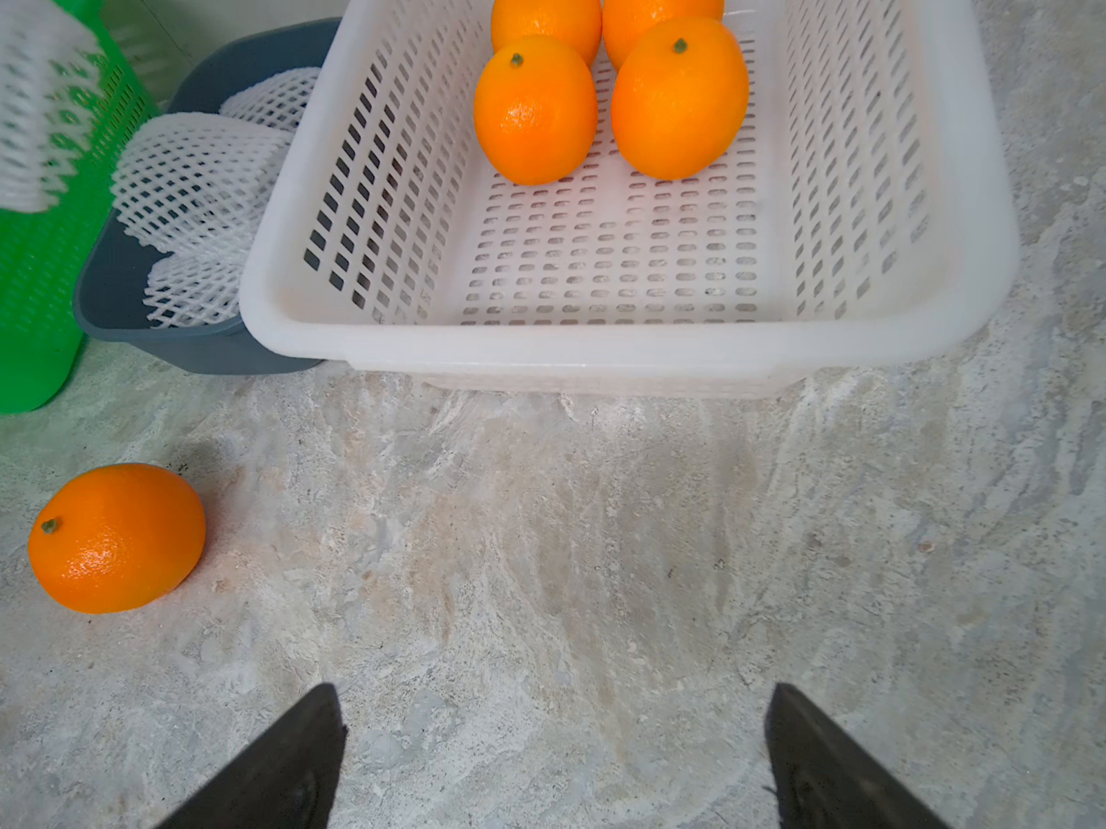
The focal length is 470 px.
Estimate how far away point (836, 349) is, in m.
0.13
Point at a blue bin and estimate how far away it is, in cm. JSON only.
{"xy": [205, 349], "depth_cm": 27.6}
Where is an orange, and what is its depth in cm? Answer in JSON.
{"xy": [118, 530], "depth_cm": 23.8}
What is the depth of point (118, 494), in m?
0.24
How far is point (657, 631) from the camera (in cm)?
21.4
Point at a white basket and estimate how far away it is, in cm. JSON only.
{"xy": [841, 240], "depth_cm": 20.3}
